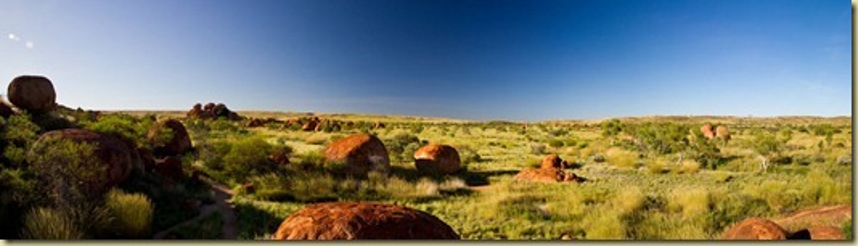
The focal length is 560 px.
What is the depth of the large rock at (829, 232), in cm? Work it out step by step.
Opposite edges: (809, 233), (844, 233)
True size ~ 35.0 cm
Size in pixels = 844 - 809 = 35 px
Depth = focal length * true size / size in pixels = 560 * 35.0 / 35 = 560.0 cm
